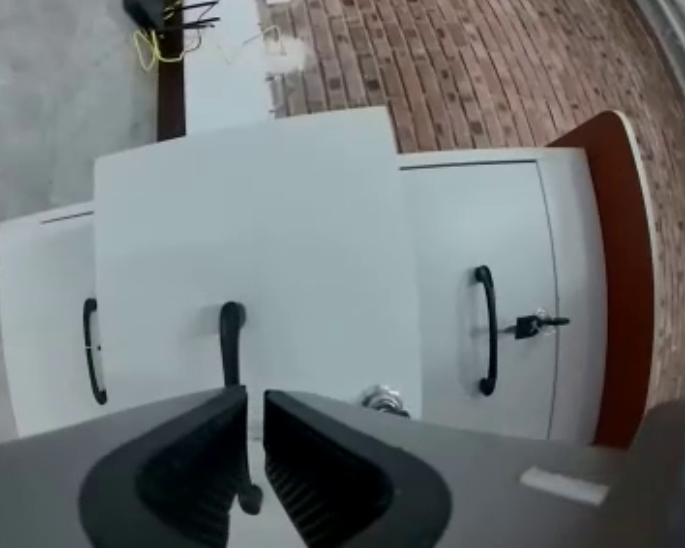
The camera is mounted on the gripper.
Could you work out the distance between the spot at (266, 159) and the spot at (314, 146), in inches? 1.0 inches
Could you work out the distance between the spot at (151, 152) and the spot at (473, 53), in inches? 46.5 inches
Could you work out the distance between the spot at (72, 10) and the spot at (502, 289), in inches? 35.0 inches
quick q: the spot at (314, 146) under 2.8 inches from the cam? No
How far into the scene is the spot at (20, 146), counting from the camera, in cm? 24.5 centimetres
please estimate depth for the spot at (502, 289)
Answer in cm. 27.5 centimetres
